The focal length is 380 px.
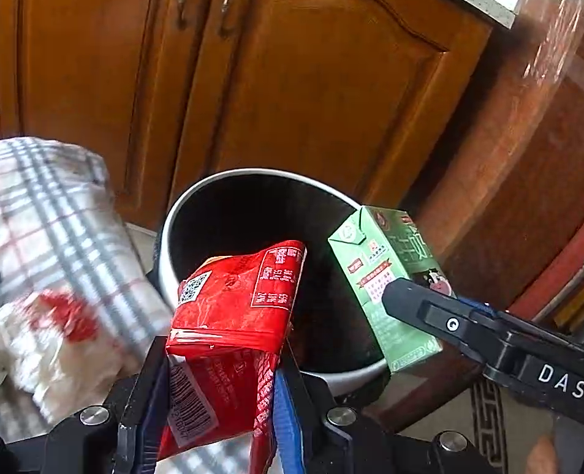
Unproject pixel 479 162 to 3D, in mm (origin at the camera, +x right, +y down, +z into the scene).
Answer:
(343, -133, 615)

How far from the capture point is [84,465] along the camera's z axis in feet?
0.18

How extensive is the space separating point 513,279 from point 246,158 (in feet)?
1.88

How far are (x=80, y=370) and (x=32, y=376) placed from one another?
0.075ft

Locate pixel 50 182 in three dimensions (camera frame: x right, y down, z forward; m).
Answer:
(-0.188, -0.045, 0.252)

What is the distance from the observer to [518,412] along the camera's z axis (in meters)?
0.92

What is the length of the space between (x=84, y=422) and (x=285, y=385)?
50 mm

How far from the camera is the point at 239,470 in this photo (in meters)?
0.16

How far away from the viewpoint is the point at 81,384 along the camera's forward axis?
14.0 cm

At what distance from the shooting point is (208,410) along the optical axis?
4.22 inches

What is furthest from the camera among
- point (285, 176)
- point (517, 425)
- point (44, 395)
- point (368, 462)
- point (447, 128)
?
point (517, 425)

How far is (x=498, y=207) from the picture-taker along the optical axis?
0.56 meters

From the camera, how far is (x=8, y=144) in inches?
11.03

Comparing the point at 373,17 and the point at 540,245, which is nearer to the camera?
the point at 373,17

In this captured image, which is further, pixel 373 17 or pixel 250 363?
pixel 373 17

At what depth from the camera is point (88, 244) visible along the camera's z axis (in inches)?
8.73

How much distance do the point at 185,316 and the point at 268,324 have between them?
2.6cm

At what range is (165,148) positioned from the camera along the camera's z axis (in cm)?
70.2

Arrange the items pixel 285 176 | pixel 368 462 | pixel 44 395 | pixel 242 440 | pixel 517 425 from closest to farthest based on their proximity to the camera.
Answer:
pixel 368 462
pixel 44 395
pixel 242 440
pixel 285 176
pixel 517 425

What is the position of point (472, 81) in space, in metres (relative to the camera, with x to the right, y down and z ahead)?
(0.384, -0.314, 0.672)

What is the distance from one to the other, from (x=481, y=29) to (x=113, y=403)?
0.69 m

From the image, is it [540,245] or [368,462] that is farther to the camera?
[540,245]

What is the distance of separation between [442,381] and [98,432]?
508 millimetres
